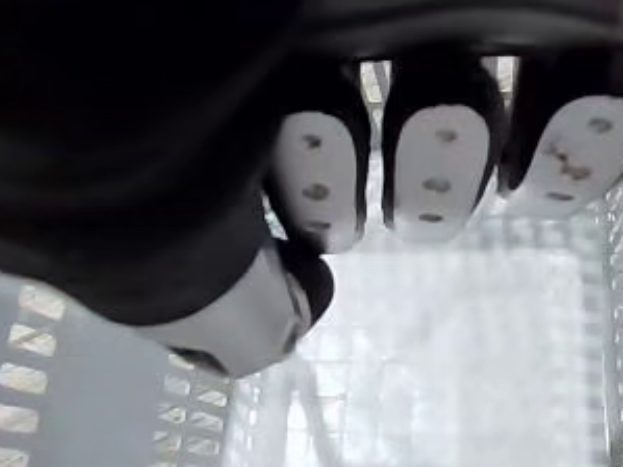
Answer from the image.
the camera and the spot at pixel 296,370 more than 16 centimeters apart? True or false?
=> True.
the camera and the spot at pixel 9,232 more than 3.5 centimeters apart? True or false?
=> True.
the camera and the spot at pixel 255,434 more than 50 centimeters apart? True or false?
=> False.
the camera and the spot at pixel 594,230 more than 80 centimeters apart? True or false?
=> False.
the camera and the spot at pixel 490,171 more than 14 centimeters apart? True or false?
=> False.
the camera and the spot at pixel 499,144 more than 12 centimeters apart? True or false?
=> False.
